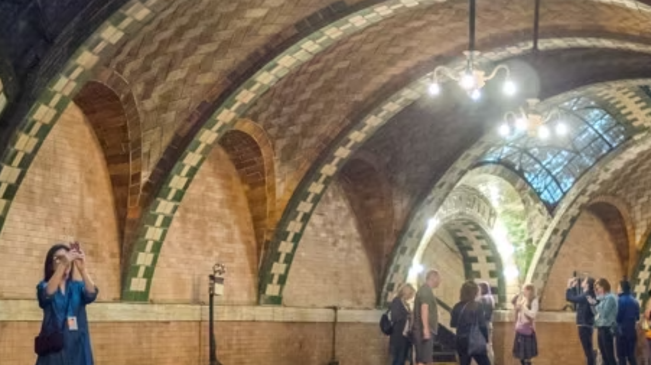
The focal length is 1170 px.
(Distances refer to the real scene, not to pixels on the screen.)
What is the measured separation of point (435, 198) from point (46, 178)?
7.41m

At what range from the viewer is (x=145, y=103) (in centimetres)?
1255

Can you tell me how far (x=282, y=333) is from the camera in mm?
15753

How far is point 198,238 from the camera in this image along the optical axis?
14.4 m

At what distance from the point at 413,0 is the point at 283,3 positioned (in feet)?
4.47

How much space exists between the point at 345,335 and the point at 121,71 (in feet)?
21.2

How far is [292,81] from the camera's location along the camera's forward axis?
574 inches

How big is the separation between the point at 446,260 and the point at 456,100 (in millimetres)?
4755

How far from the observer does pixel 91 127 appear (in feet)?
41.4

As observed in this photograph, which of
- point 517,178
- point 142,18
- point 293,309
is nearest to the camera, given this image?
point 142,18

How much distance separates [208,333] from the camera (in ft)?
46.7

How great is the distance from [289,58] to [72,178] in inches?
105

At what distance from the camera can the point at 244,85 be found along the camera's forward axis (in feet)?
42.6

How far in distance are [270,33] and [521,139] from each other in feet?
22.6

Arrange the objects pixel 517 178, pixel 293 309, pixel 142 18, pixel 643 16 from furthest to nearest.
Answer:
pixel 517 178
pixel 293 309
pixel 643 16
pixel 142 18

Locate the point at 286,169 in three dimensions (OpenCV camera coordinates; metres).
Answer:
(-0.51, -0.17, 15.47)

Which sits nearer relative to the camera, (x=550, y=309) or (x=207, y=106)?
(x=207, y=106)

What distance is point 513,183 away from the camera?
770 inches

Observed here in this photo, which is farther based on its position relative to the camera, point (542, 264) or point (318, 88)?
point (542, 264)

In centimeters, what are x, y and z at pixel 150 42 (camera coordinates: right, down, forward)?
(-176, -140, 1205)

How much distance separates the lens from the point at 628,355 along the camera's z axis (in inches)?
663

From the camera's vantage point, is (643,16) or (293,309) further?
(293,309)

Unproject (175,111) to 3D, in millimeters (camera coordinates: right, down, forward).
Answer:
(-1627, -762, 12924)
